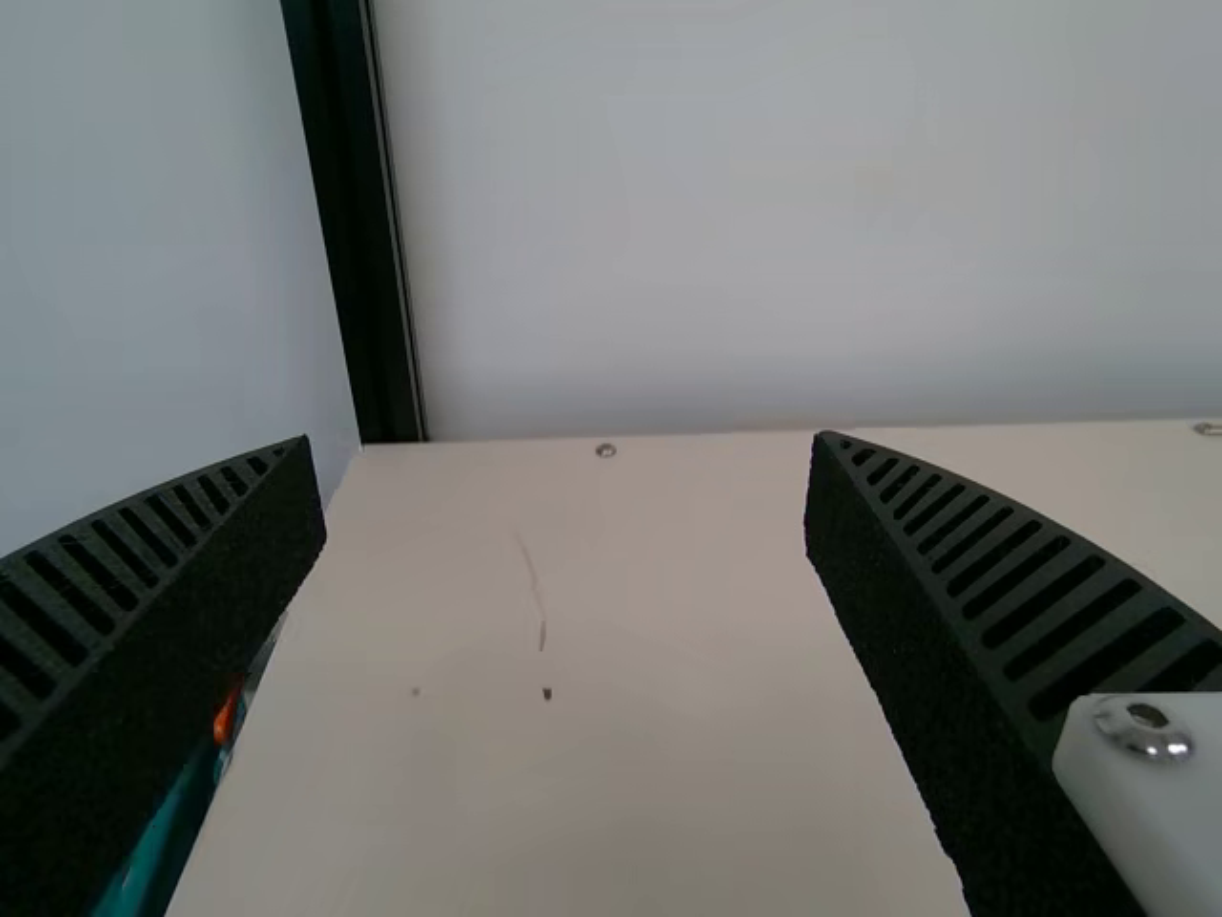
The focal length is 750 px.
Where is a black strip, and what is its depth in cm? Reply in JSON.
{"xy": [333, 33], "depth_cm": 39.2}
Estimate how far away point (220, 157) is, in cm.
44.9
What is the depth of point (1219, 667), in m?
0.071
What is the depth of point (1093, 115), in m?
0.487
